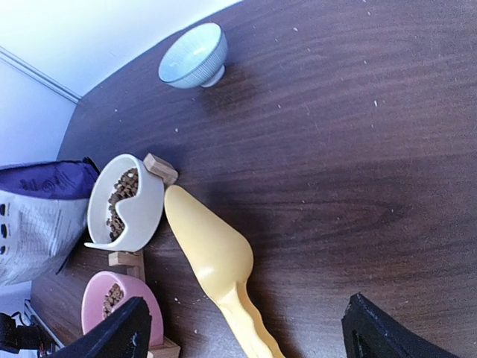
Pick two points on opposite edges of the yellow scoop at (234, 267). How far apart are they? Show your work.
Actual size ≈ 4.7 cm
Edge pixels: (201, 285), (253, 258)
Size in the image = √((253 − 201)² + (285 − 258)²) = 59 px
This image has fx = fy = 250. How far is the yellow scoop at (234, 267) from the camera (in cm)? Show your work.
Distance from the camera = focal length × actual size / size in the image = 250 × 4.7 / 59 = 19.9 cm
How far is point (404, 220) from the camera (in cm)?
17.4
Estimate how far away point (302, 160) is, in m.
0.240
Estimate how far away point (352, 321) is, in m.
0.083
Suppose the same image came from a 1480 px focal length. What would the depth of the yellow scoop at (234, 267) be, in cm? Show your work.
Distance from the camera = focal length × actual size / size in the image = 1480 × 4.7 / 59 = 117.9 cm
